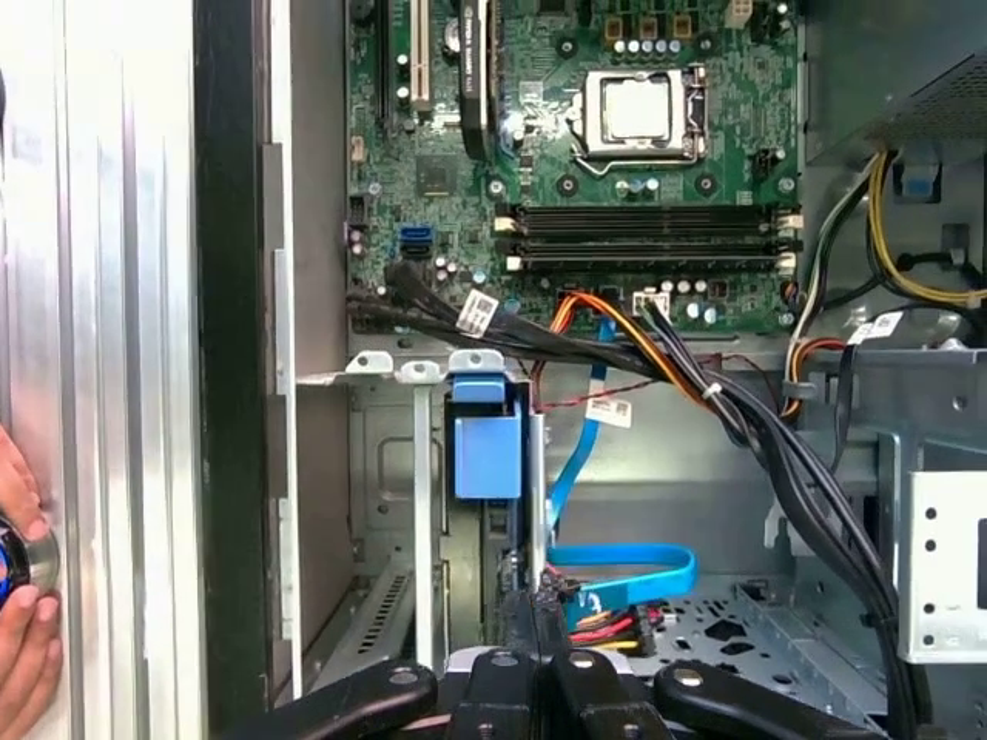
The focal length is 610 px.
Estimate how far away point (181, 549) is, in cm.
36.1
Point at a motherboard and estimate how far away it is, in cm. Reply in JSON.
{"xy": [549, 147], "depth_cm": 32.9}
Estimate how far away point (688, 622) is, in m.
0.314
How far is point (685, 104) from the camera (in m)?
0.324
